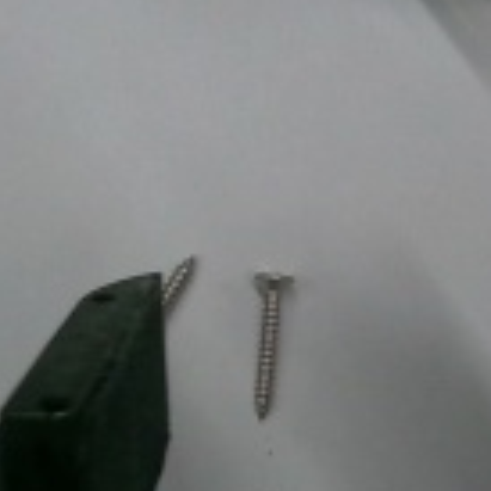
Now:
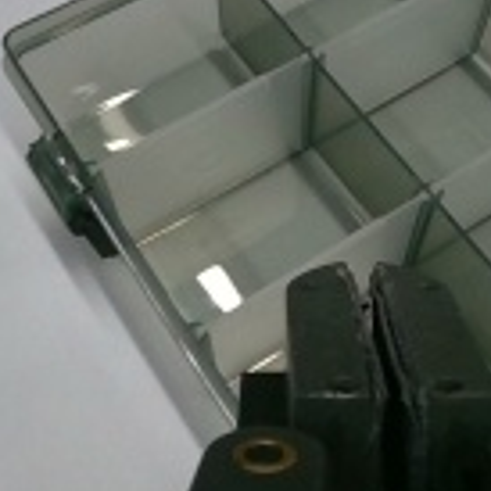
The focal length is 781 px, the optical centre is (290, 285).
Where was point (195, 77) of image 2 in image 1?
out of view
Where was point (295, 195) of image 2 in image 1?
out of view
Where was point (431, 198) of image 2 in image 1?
out of view
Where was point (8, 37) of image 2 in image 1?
out of view
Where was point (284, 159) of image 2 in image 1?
out of view
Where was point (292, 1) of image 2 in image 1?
out of view
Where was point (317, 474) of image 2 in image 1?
on the gripper
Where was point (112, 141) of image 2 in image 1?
out of view
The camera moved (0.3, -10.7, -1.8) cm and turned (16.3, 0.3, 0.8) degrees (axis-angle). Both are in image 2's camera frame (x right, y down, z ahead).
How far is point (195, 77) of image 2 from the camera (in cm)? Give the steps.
In image 1: out of view, so can't triangulate
Depth by eye ≈ 24.1 cm
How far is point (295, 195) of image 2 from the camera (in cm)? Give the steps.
In image 1: out of view, so can't triangulate
Depth by eye ≈ 22.4 cm
